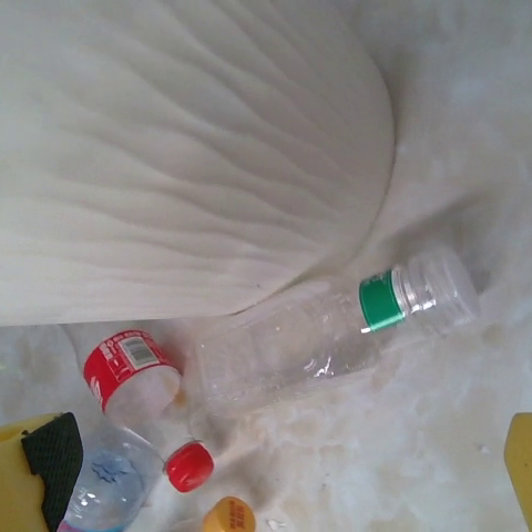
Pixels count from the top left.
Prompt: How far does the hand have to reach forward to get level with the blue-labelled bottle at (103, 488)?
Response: 155 millimeters ahead.

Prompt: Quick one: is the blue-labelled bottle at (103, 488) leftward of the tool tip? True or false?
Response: True.

